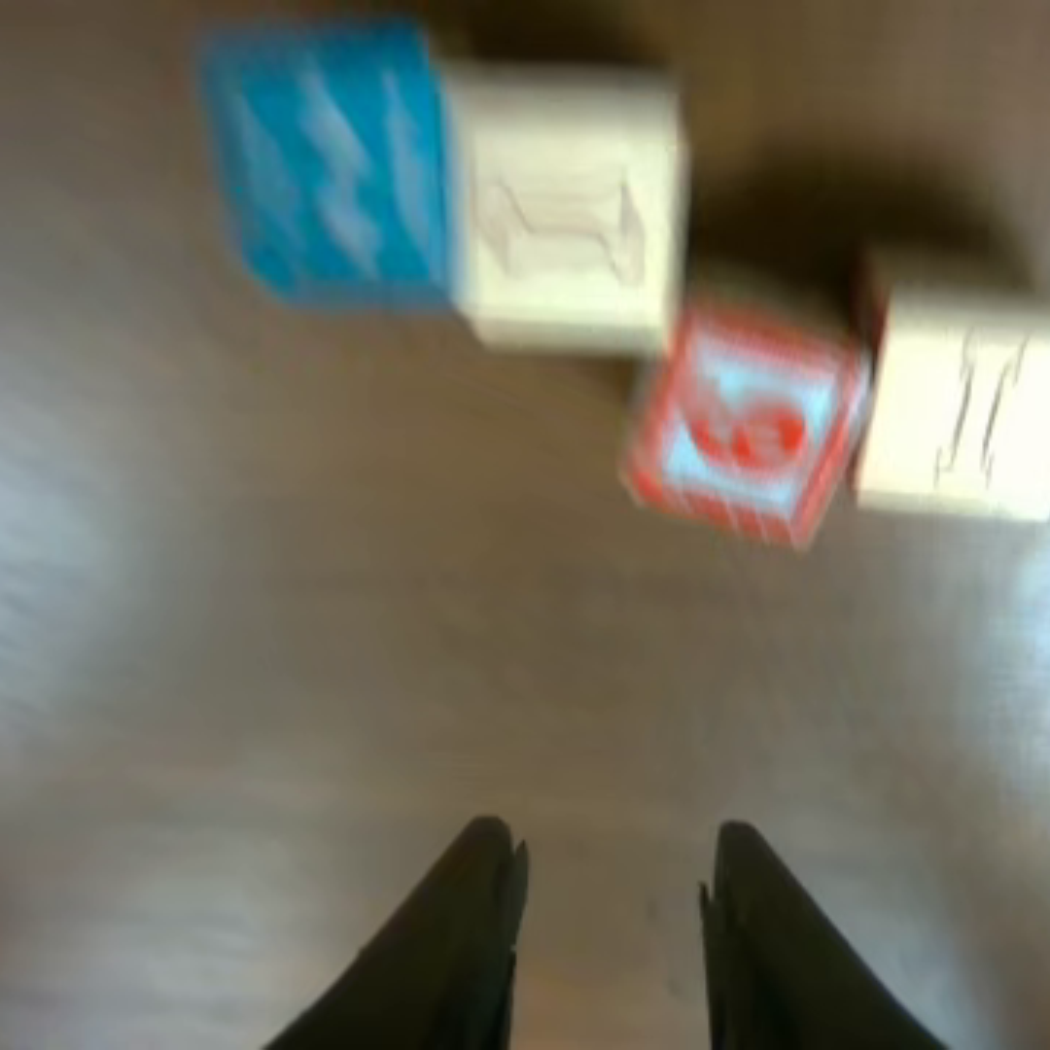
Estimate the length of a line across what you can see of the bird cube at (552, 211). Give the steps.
Physical size ≈ 3.4 cm
Opposite edges: (453, 211), (683, 211)
Apparent size = 683 - 453 = 230 px
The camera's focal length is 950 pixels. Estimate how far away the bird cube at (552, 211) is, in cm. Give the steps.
Distance from the camera = focal length · physical size / apparent size = 950 · 3.4 / 230 = 14.0 cm
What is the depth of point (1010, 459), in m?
0.15
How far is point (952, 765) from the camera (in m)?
0.22
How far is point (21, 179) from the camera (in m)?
0.17
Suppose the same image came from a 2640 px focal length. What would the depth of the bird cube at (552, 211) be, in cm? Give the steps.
Distance from the camera = focal length · physical size / apparent size = 2640 · 3.4 / 230 = 39.0 cm
